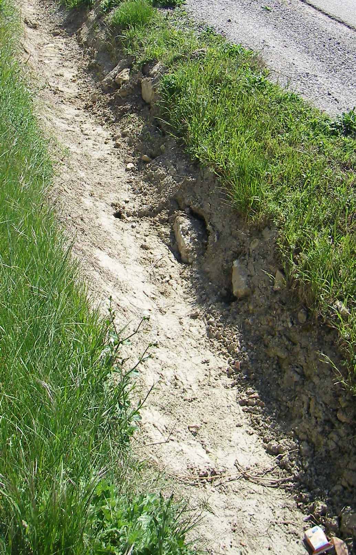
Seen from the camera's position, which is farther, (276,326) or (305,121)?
(305,121)

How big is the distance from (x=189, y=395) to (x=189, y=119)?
249 centimetres

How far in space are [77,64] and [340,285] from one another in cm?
482

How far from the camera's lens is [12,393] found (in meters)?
2.51

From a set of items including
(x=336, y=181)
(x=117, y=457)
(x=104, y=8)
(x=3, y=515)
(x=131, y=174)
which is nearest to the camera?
(x=3, y=515)

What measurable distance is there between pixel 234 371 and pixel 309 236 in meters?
1.03

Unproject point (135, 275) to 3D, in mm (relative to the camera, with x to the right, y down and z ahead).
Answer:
(-332, -17, 4363)

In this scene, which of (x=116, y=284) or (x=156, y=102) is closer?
(x=116, y=284)

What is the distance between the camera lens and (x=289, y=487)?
126 inches

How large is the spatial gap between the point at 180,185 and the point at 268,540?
2.85 meters

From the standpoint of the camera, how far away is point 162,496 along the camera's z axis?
275cm

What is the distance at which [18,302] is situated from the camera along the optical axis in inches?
115

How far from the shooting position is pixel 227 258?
13.9 ft

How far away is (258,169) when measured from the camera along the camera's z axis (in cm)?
418

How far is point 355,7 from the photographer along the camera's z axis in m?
7.24

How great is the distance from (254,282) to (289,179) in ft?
2.69

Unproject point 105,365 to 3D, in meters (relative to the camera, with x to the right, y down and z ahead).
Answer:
(-0.38, 0.45, 2.94)

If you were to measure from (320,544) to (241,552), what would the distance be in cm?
41

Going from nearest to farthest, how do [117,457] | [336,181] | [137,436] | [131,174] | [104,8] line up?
1. [117,457]
2. [137,436]
3. [336,181]
4. [131,174]
5. [104,8]

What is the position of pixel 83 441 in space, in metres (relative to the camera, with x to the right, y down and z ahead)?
(-0.41, 0.71, 2.45)

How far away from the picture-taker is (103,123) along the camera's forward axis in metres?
5.91

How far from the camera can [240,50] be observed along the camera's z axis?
567 centimetres

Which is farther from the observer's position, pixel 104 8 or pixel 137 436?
pixel 104 8
